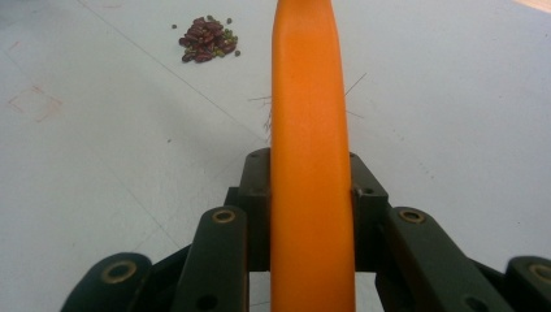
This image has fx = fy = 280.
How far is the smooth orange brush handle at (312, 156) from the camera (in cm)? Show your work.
Real span ≈ 2.2 cm
Endpoints: (272, 156), (348, 156)
Span in the image = 348 - 272 = 76 px
Depth = focal length · real span / span in the image = 280 · 2.2 / 76 = 8.1 cm
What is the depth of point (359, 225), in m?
0.077
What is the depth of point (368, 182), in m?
0.082
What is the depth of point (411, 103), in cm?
22.9
